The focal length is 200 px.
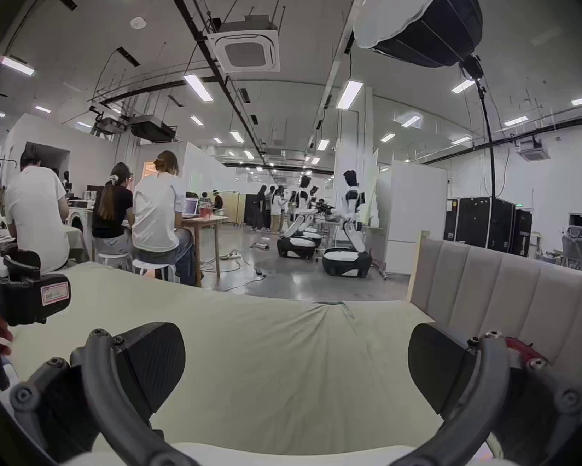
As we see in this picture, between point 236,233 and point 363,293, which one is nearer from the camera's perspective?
point 363,293

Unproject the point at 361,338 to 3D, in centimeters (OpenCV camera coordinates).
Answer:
(24.3, 36.8, 61.3)

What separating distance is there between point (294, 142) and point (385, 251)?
6.328 meters

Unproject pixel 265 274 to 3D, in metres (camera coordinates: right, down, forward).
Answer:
(-0.344, 0.554, 2.645)

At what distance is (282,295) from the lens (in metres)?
2.015

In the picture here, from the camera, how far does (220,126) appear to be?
6670 millimetres

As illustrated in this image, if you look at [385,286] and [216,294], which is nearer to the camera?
[216,294]

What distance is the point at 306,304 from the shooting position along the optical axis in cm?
87.3

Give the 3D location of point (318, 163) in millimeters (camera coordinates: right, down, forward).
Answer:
(1027, -2612, 7247)

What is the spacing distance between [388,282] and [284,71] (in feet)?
19.401

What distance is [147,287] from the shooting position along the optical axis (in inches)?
31.39

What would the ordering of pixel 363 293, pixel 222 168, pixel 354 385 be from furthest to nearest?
pixel 222 168 → pixel 363 293 → pixel 354 385

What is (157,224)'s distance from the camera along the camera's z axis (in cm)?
115.7

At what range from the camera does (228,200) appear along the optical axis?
7.308m

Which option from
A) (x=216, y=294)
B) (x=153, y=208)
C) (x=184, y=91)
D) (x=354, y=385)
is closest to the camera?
(x=354, y=385)

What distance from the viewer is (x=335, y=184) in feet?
18.620

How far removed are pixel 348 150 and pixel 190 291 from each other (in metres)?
5.774

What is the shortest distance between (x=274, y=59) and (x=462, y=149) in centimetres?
678.8

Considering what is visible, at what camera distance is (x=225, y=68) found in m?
2.560

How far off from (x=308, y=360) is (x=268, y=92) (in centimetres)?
730.8

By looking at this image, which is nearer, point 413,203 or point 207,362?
point 207,362

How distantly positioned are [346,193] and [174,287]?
242.7cm

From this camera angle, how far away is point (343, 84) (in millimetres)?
4761
